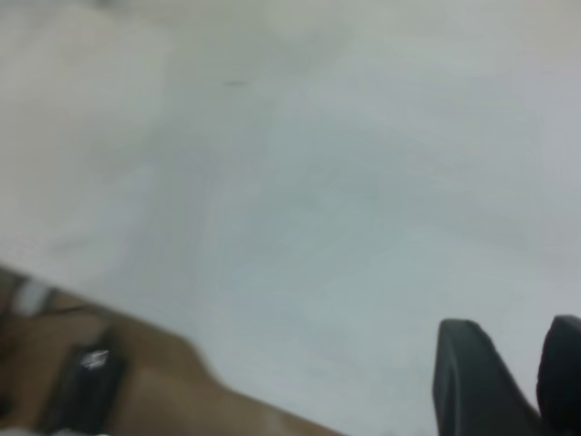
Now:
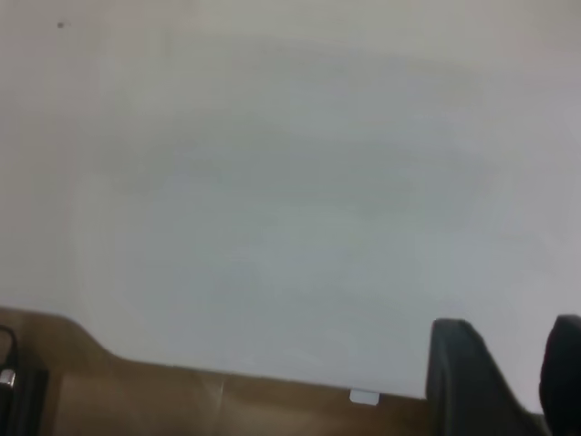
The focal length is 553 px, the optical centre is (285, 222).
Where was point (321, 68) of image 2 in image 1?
[449, 157]
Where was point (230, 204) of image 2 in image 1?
[343, 267]
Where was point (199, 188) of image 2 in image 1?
[318, 247]
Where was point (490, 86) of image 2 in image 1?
out of view
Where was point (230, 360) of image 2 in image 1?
[319, 411]
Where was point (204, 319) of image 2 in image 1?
[303, 368]
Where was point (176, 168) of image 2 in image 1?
[301, 225]
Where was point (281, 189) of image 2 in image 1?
[392, 262]
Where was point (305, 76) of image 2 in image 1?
[432, 162]
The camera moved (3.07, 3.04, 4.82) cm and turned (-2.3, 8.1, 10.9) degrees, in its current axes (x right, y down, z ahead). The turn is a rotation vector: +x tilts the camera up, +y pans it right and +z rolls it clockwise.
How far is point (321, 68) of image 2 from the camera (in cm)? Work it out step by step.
Same point in image 1: (449, 157)
Lens distortion: small
With the camera's turn undone = (449, 157) rotated by (2.3, -8.1, -10.9) degrees = (351, 115)
Shift in y = 115 - 68 = 47 px
Pixels from centre = 115 - 222 = -107 px
Depth = (focal length * move down - pixels from centre * move ahead) / shift = (553 * 3.04 - (-107) * 4.82) / 47 = (1681.12 - (-515.74)) / 47 = 2196.86 / 47 = 46.7 cm
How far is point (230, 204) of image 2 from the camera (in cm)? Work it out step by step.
Same point in image 1: (343, 267)
Lens distortion: small
With the camera's turn undone = (343, 267) rotated by (2.3, -8.1, -10.9) degrees = (270, 240)
Shift in x = 270 - 230 = 40 px
Pixels from centre = 270 - 285 = -15 px
Depth = (focal length * move right - pixels from centre * move ahead) / shift = (553 * 3.07 - (-15) * 4.82) / 40 = (1697.71 - (-72.3)) / 40 = 1770.01 / 40 = 44.3 cm
